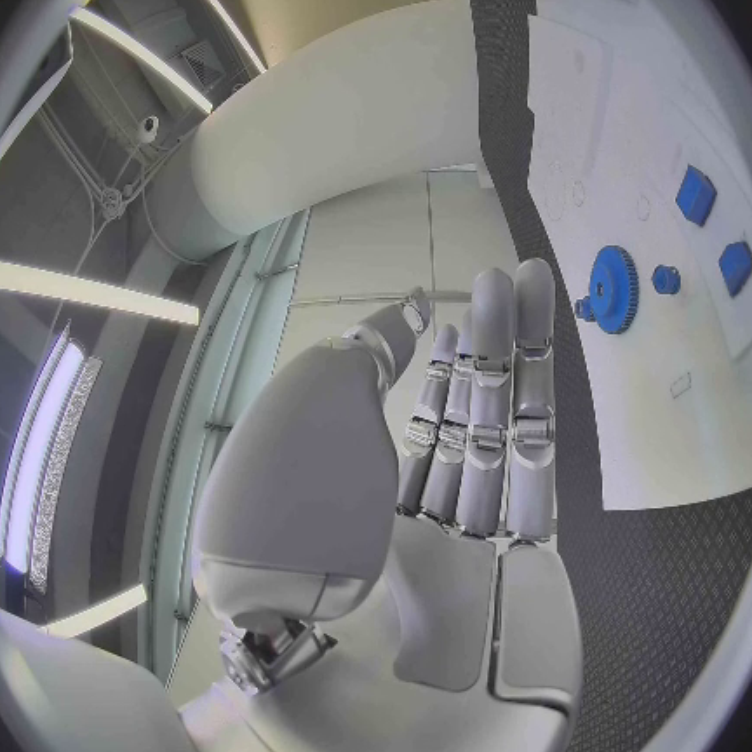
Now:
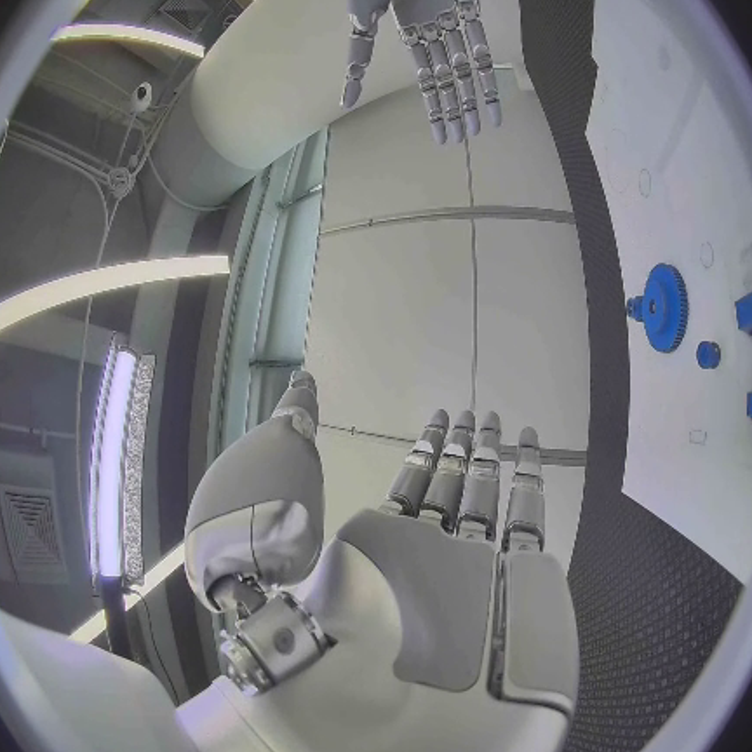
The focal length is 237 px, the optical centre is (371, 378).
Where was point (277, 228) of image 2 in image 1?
[252, 297]
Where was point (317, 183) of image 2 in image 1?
[294, 262]
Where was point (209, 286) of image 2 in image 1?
[177, 335]
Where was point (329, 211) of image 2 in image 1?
[302, 286]
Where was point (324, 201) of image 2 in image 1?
[298, 276]
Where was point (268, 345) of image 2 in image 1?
[227, 411]
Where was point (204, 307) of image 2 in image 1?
[168, 355]
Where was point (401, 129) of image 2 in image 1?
[375, 219]
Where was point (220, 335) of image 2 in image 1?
[180, 386]
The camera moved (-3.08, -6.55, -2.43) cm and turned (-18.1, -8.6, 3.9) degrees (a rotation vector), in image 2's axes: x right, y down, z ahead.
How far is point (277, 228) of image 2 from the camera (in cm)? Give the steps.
Match in image 1: (252, 297)
Lens distortion: too large to triangulate
Depth ≈ 186.2 cm
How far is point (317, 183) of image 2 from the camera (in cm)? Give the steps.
Match in image 1: (294, 262)
Lens distortion: too large to triangulate
Depth ≈ 171.7 cm
